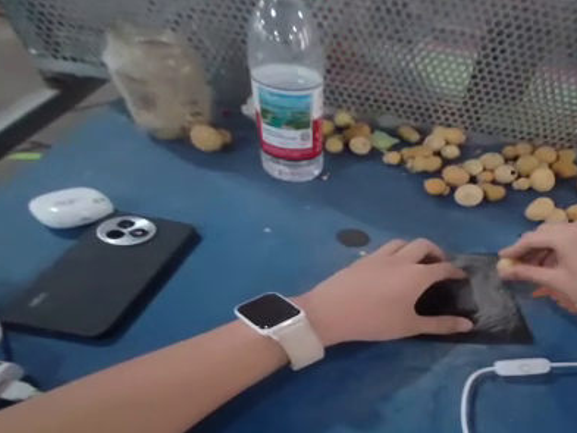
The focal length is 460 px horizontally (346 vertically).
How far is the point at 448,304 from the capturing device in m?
0.366

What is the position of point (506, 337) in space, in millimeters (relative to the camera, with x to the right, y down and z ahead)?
(176, 126, 335)

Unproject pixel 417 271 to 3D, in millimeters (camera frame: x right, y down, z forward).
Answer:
(97, 53, 345)

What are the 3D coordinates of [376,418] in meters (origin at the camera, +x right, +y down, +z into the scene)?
(0.055, 0.183, 0.282)

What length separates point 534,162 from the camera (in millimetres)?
547

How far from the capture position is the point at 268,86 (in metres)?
0.470

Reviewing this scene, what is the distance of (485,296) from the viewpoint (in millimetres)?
379

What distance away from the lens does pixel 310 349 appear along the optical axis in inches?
10.92

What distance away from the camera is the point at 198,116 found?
60.9 centimetres

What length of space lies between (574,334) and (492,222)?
19.1 cm

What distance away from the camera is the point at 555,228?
0.364 metres

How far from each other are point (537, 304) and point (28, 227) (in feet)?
1.509

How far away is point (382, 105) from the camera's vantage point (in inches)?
40.89

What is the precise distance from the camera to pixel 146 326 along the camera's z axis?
1.215 ft
